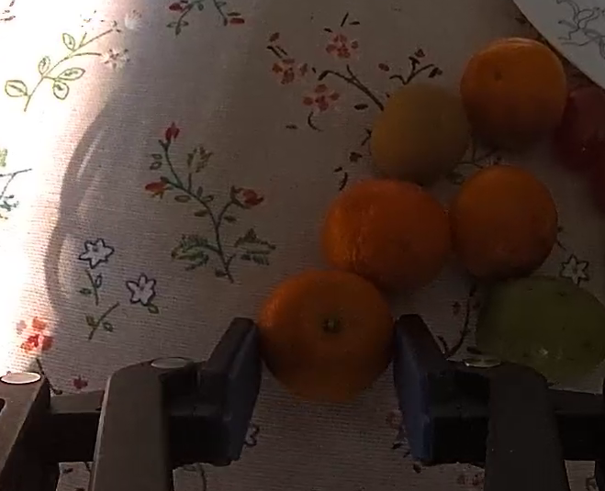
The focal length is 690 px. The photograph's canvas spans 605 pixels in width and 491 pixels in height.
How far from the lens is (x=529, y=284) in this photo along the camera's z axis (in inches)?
6.58

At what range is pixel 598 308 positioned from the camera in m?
0.16

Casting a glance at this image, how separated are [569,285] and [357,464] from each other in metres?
0.07

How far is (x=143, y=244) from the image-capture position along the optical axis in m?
0.19

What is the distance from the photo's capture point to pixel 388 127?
0.19 m

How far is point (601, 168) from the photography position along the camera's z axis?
18.7 centimetres

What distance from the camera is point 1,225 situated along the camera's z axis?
196 mm

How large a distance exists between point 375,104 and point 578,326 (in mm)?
94

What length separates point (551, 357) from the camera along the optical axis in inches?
6.41

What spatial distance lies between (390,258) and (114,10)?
0.14 metres

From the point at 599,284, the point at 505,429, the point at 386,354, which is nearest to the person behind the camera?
the point at 505,429

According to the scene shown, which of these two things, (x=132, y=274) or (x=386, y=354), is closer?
(x=386, y=354)

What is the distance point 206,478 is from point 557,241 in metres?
0.12

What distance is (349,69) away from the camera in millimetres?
214

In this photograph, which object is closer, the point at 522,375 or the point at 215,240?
the point at 522,375

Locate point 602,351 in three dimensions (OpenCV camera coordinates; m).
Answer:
(0.077, 0.029, 0.165)

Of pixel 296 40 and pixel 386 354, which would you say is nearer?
pixel 386 354

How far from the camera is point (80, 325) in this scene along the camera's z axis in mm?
184

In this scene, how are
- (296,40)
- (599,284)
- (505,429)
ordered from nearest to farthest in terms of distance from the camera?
(505,429), (599,284), (296,40)

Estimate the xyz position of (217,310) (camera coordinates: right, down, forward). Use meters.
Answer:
(-0.023, 0.018, 0.186)

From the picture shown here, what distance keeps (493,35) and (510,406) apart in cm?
16.5

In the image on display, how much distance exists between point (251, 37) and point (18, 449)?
0.17 m

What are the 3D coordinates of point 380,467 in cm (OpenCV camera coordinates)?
(1.9, 5.7, 16.9)
